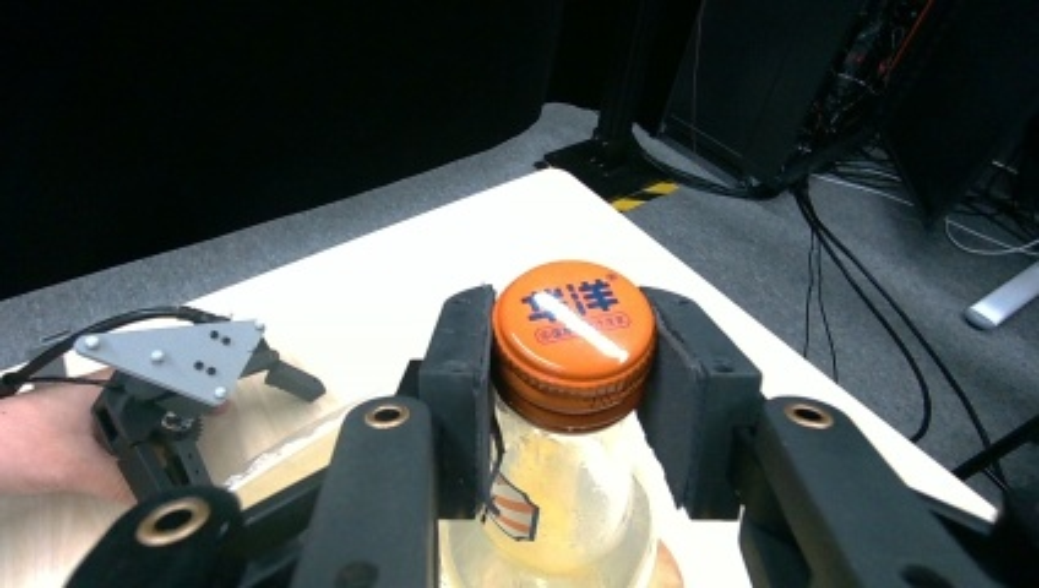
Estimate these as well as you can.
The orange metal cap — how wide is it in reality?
roughly 25 mm
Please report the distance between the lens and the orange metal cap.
roughly 87 mm
